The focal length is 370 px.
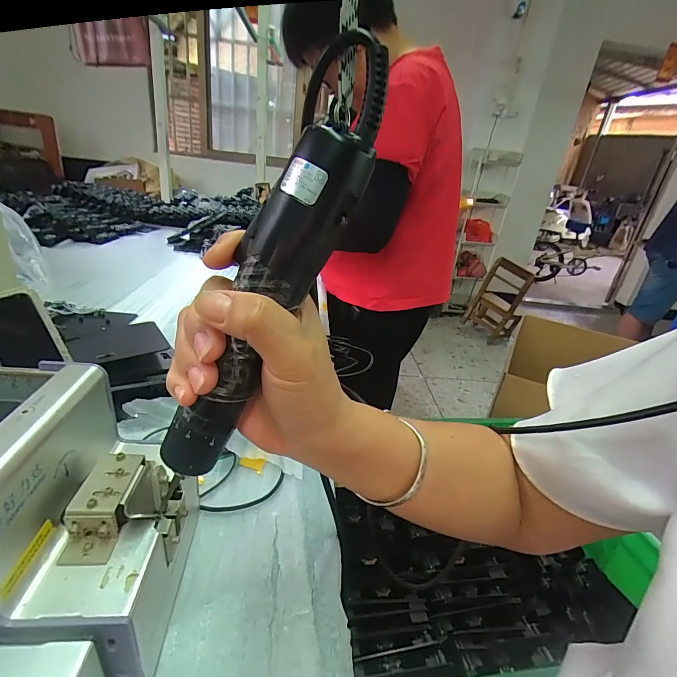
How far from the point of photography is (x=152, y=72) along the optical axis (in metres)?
2.013

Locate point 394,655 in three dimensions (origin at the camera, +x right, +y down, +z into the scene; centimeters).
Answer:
(6.9, 39.3, 46.5)

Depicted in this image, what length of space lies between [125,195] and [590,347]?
6.048 feet

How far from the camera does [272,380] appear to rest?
7.34 inches

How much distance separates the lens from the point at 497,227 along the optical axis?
2.564 meters

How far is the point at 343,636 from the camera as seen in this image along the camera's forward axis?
24.5cm

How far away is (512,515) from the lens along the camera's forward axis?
0.296 m

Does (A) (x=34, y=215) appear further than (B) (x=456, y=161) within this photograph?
Yes

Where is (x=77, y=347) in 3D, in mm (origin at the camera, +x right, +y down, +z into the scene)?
(-322, 11, 462)

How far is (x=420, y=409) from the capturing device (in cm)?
179.4

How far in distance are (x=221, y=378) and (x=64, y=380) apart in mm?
117

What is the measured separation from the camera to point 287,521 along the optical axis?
12.51 inches

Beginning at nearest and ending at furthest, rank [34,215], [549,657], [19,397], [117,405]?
[19,397] < [117,405] < [549,657] < [34,215]

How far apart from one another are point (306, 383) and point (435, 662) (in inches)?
18.27

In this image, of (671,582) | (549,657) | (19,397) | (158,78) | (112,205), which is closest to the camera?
(671,582)

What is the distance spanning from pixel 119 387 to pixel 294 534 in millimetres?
244

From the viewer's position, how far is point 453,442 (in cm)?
28.3

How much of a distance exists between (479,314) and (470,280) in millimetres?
267

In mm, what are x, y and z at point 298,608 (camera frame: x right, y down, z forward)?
(-28, 187, 258)

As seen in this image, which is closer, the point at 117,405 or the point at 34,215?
the point at 117,405

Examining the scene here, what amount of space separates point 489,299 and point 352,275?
6.849 ft

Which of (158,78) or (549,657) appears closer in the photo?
(549,657)

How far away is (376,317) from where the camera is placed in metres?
0.863
